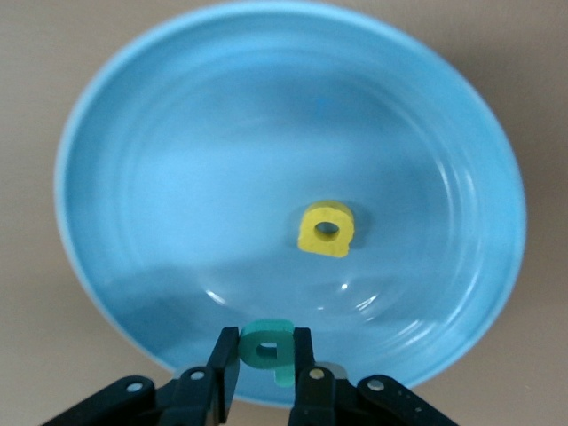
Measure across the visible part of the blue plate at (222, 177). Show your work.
True span ~ 18.3 cm
Opposite edges: (55, 178), (524, 203)
Apparent span = sqrt((524 - 55)**2 + (203 - 178)**2) = 470 px
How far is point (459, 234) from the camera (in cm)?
14.8
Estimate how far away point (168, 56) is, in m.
0.12
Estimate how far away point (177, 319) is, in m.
0.19
